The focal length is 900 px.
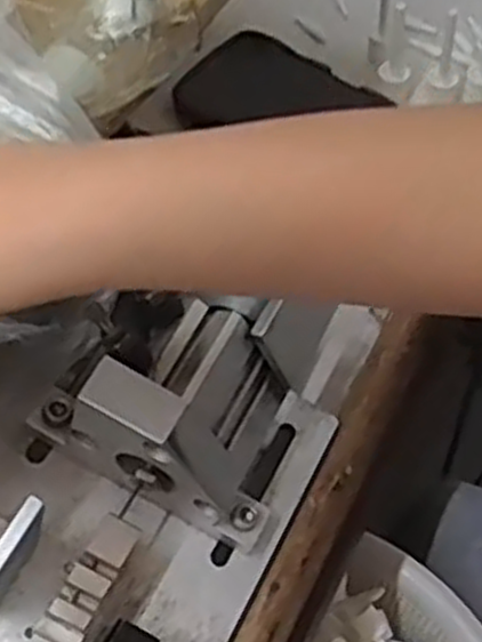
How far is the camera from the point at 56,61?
36.5cm

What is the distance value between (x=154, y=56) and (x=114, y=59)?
0.051 ft

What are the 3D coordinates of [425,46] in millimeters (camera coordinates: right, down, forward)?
(122, -178, 618)

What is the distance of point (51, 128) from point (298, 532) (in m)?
0.200

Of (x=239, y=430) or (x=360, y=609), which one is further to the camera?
(x=360, y=609)

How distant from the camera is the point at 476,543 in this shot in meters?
0.617

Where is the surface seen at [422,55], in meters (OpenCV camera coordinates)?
(0.118, -0.170, 0.609)

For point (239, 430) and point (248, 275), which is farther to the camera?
point (239, 430)

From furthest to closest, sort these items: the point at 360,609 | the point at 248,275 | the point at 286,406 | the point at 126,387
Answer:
the point at 360,609
the point at 286,406
the point at 126,387
the point at 248,275

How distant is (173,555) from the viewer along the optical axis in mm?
385

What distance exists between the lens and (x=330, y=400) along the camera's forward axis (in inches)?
18.06

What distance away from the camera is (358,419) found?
1.451ft

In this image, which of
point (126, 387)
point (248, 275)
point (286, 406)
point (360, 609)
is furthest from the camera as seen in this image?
point (360, 609)

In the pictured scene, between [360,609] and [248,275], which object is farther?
[360,609]

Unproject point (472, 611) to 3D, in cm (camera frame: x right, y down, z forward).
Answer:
(15.1, 18.9, 56.0)

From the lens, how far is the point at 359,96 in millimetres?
580

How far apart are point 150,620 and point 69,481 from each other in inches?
2.72

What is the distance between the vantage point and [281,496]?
41.1cm

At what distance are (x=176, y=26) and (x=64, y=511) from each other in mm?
202

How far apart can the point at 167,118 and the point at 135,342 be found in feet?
0.873

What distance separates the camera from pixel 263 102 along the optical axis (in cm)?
58.0

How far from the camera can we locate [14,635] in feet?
1.164

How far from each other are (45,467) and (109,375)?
73 mm
